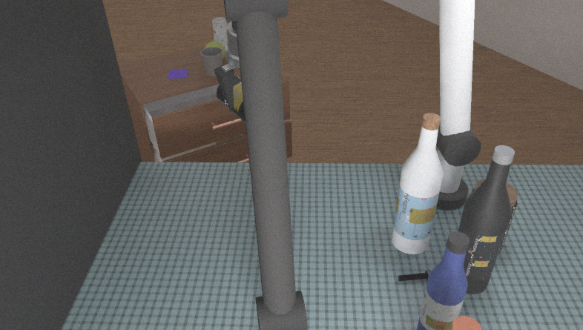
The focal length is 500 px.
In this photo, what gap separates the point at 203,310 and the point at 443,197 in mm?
565

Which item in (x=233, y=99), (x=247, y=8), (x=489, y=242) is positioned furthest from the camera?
(x=233, y=99)

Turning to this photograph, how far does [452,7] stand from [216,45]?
1.102 metres

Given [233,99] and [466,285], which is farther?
[233,99]

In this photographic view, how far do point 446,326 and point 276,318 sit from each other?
0.291 meters

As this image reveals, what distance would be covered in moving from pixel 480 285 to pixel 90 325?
709 mm

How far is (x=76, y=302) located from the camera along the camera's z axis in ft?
3.044

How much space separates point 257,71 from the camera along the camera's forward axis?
569mm

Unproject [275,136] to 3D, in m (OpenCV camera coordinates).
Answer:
(-0.019, -0.035, 0.604)

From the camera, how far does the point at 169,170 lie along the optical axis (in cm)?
125.3

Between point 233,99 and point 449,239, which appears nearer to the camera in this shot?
point 449,239

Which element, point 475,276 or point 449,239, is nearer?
point 449,239

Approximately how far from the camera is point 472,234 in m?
0.850

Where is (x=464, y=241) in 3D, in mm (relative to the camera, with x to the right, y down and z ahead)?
(251, 111, 718)

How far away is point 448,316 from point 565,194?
55.9cm

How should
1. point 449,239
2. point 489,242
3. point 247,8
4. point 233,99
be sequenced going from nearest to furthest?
point 247,8, point 449,239, point 489,242, point 233,99

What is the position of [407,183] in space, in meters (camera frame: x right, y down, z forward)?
(0.215, 0.034, 0.919)

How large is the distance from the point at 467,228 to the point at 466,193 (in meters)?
0.275

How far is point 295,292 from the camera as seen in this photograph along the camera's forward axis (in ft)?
2.358

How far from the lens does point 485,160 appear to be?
8.901ft

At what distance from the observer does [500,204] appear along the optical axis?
2.655 ft

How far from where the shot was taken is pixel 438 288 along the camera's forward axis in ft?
2.493

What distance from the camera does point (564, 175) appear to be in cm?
120.7
